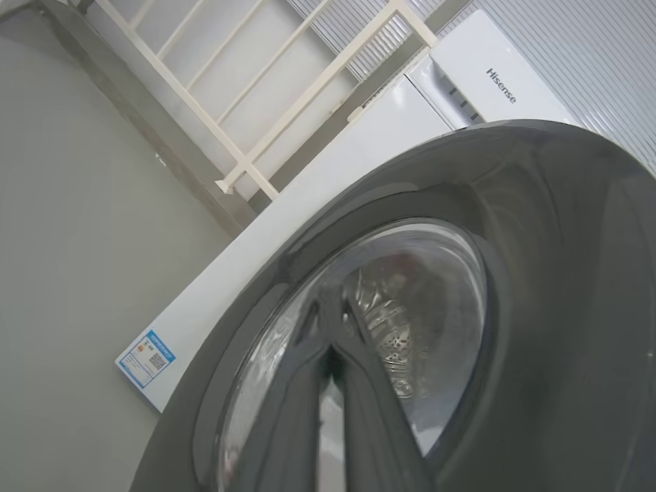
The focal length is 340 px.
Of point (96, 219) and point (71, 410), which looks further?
point (96, 219)

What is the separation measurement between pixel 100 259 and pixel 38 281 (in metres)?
0.160

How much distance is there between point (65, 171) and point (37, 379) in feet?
1.986

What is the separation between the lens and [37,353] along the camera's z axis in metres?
0.556

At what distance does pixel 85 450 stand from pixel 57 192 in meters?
0.630

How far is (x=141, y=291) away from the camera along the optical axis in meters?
0.815

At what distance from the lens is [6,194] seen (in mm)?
711

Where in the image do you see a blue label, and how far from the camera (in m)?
[145,357], 0.607 m

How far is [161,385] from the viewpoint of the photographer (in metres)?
0.610

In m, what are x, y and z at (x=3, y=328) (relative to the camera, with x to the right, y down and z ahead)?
(-0.546, 0.139, 0.541)

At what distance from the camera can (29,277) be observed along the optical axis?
2.079 feet

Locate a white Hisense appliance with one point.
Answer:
(493,76)

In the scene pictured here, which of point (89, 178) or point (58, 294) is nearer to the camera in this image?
point (58, 294)

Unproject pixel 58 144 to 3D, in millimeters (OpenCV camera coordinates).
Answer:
(-788, -296, 940)

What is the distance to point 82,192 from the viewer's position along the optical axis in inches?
35.06

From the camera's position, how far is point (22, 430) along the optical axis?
1.543ft

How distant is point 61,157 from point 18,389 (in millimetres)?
688

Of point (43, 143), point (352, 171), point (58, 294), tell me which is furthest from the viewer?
point (43, 143)

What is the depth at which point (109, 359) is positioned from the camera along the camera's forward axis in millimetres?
648

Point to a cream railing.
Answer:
[251,155]
